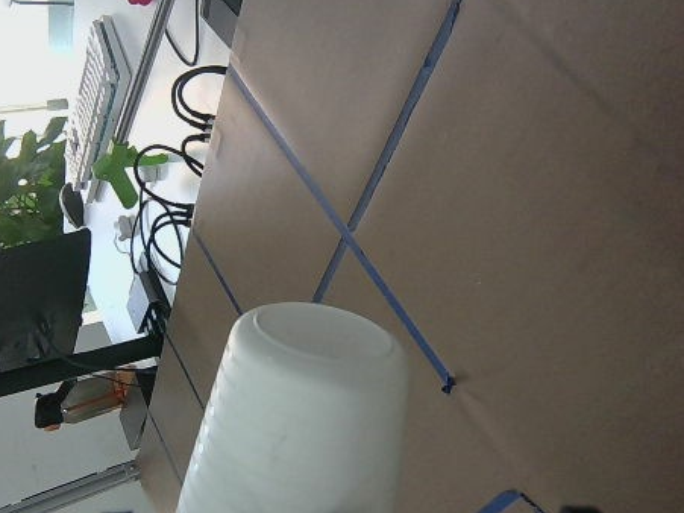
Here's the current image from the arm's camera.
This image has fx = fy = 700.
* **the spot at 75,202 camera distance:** 152.7 cm
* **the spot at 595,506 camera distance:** 44.7 cm
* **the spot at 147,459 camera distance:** 129.3 cm
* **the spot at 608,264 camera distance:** 40.2 cm
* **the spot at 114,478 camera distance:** 134.0 cm
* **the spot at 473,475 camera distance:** 53.7 cm
